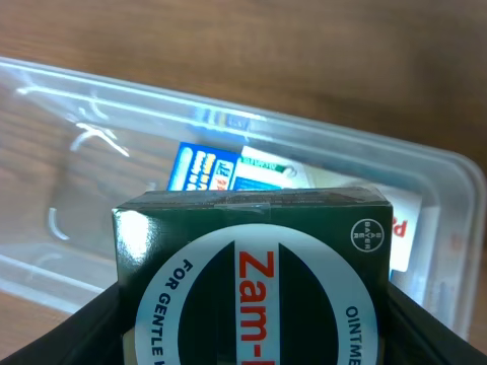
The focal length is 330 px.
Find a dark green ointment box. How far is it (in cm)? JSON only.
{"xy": [254, 267], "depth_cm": 7.3}
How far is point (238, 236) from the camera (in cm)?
7.3
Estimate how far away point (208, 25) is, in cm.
30.0
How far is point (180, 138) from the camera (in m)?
0.286
